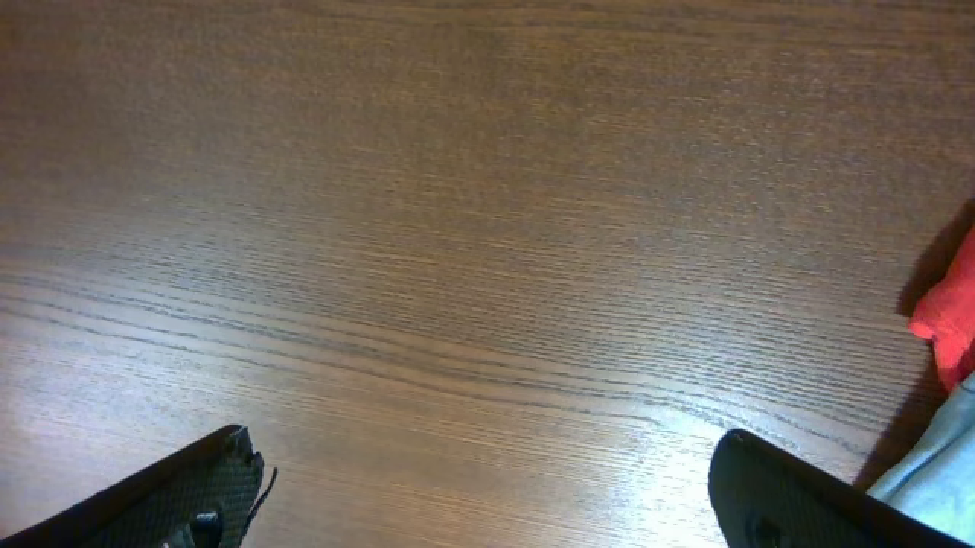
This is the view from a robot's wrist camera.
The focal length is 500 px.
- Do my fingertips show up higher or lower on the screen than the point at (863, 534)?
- The fingertips are higher in the 2D image.
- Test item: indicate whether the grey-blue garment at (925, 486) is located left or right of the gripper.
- Right, that's it.
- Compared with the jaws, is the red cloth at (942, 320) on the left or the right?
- Right.
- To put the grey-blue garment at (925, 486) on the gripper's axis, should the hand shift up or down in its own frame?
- It's down.
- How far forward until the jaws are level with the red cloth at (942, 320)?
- 9.7 cm in the pointing direction.
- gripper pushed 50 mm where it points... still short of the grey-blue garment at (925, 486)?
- Yes.
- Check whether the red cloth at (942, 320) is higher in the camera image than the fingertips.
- Yes.
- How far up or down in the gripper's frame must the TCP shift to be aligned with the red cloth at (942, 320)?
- You'd move 2.6 cm down.
